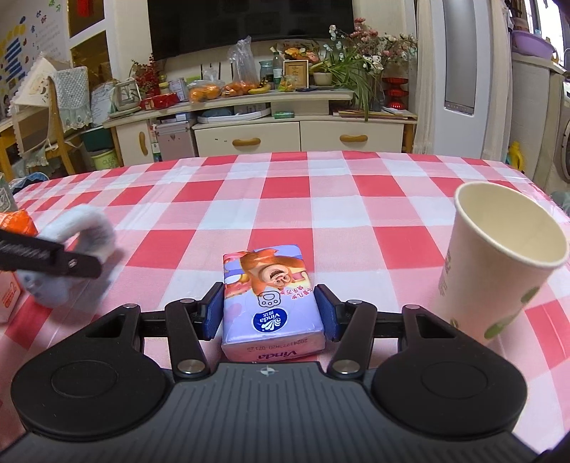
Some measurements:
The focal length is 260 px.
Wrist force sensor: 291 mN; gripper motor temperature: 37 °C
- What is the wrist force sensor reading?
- The wrist force sensor reads 291 mN.
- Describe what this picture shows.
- A black gripper holds a small, colourful box over a table with a red-and-white checked cloth, with a cup to the right and a cabinet with a dark screen, flowers and other items in the background.
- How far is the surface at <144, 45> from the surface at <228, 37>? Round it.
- 55 centimetres.
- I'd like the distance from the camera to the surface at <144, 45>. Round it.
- 120 centimetres.
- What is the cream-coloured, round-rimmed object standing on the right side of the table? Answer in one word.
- Cup
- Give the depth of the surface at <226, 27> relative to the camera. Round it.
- 111 centimetres.
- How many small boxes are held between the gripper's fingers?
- Just one
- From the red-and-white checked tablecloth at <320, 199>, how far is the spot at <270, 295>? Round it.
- 17 centimetres.
